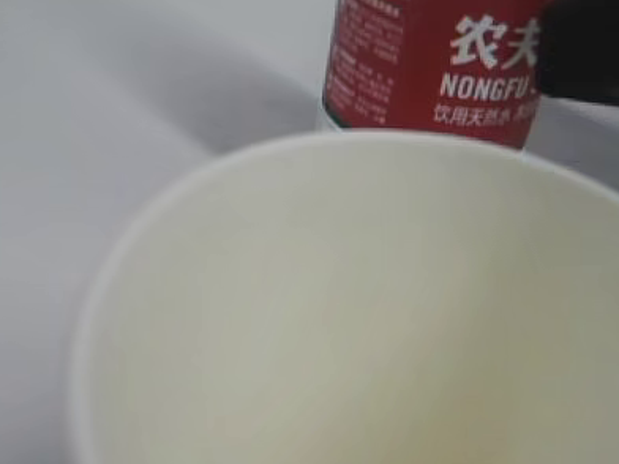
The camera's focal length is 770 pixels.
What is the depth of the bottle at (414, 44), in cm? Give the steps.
Actual size ≈ 4.9 cm
Edges: (332, 36), (535, 57)
Size in pixels = √((535 - 332)² + (57 - 36)²) = 204 px
Distance = focal length × actual size / size in pixels = 770 × 4.9 / 204 = 18.5 cm
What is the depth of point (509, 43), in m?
0.178
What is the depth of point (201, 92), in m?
0.289
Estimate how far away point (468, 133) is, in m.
0.188
